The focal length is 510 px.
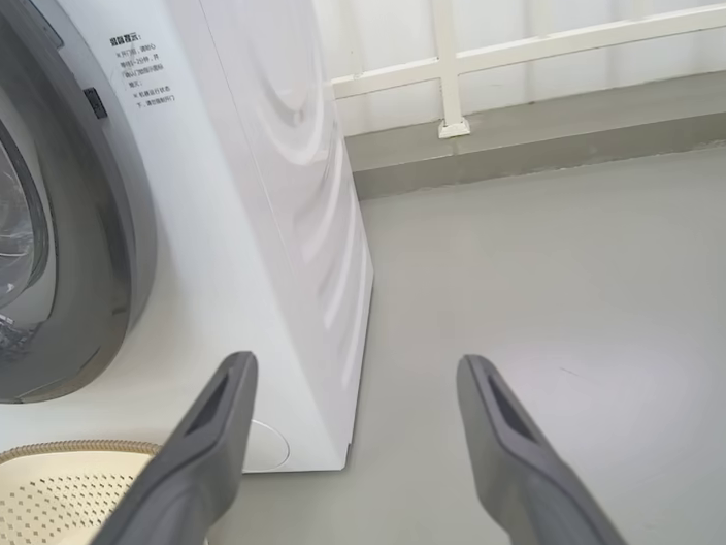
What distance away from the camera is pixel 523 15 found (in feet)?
3.416

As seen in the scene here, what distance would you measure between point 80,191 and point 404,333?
1.696 feet

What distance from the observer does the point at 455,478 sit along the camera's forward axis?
536 millimetres

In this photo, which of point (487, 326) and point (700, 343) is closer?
point (700, 343)

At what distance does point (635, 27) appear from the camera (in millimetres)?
1010

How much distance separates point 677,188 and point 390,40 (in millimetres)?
617

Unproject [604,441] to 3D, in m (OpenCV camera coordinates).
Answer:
(0.256, 0.179, 0.537)

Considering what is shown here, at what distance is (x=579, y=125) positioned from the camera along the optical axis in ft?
3.438

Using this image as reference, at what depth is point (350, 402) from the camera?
1.985 ft

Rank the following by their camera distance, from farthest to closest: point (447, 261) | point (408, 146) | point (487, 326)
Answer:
point (408, 146), point (447, 261), point (487, 326)

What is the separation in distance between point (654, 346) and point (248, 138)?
54.4cm

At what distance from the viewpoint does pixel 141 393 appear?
0.499m

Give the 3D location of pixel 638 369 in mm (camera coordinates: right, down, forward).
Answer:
(329, 115, 608)

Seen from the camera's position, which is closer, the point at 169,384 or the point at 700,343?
the point at 169,384

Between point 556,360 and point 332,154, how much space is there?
38.7 cm

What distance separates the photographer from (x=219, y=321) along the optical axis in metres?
0.431

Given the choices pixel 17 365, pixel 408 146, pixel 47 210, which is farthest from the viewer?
pixel 408 146

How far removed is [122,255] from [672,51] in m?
1.228

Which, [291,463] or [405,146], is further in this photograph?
[405,146]

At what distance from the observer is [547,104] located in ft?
3.868

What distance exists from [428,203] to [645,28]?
54.3 centimetres

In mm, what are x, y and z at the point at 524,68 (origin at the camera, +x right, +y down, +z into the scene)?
(363, -460, 1152)

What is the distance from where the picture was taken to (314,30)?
0.615 m
